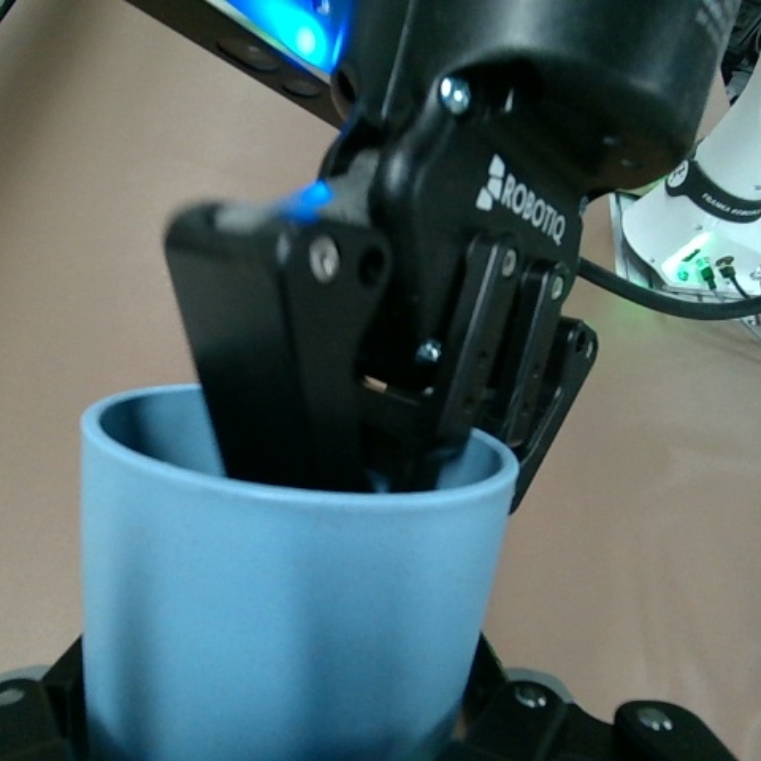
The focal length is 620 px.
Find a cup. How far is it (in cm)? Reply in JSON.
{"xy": [292, 619], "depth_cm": 8.3}
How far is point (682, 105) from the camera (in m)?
0.12
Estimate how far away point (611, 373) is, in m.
0.79
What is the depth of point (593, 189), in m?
0.14
